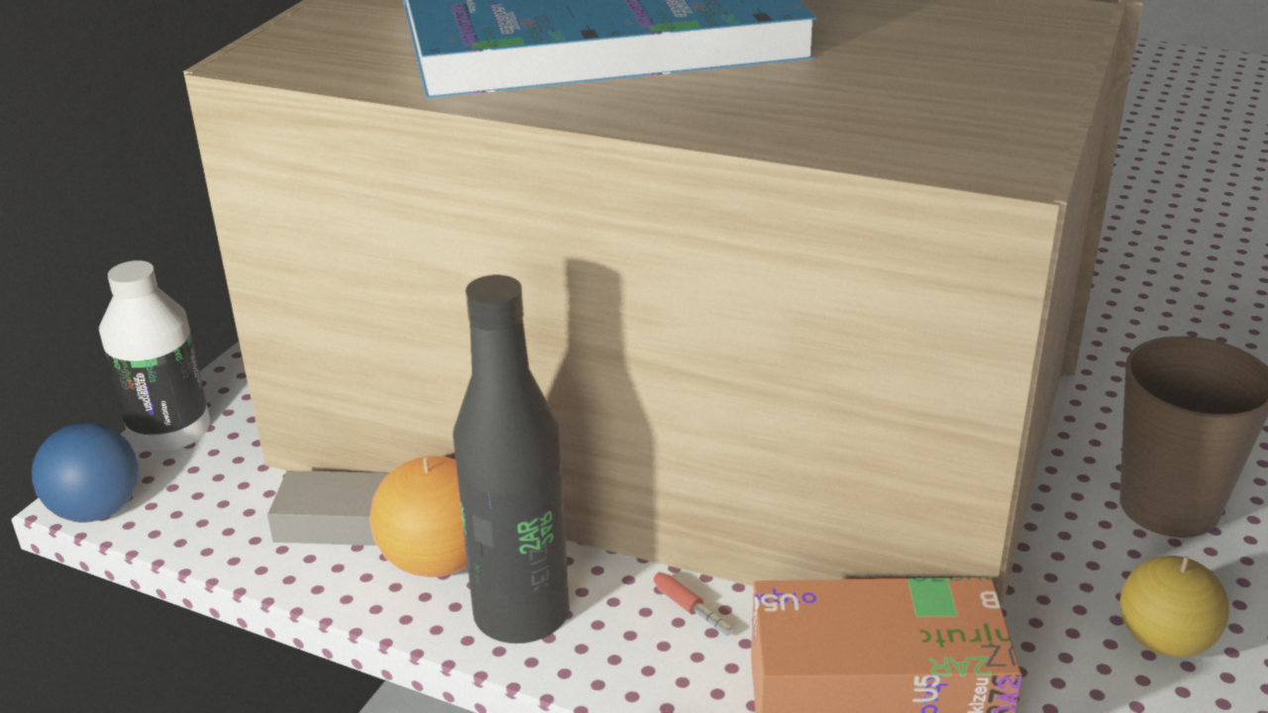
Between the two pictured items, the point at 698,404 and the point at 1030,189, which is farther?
the point at 698,404

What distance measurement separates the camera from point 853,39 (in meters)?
0.872

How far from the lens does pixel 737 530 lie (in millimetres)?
872

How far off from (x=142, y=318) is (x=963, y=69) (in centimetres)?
56.6

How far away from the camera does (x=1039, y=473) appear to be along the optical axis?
981 millimetres

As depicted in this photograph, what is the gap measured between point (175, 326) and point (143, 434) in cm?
8.8

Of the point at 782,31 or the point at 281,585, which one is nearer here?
the point at 782,31

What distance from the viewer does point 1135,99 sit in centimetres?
150.9

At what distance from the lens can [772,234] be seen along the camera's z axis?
0.752 metres

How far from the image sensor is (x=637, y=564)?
0.911 m

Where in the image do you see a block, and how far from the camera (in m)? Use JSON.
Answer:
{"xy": [324, 508], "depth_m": 0.926}

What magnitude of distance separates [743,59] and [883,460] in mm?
249

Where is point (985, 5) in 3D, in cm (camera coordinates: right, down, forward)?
(22.7, -22.7, 91.6)

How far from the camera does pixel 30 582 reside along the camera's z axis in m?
1.279

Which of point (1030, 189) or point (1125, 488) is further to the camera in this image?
point (1125, 488)

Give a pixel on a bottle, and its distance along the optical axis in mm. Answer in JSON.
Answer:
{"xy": [153, 361], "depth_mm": 982}

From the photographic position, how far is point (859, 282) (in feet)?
2.453

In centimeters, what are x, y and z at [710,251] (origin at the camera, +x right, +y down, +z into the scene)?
(4.2, -5.7, 77.2)

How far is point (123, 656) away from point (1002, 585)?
95.3 centimetres
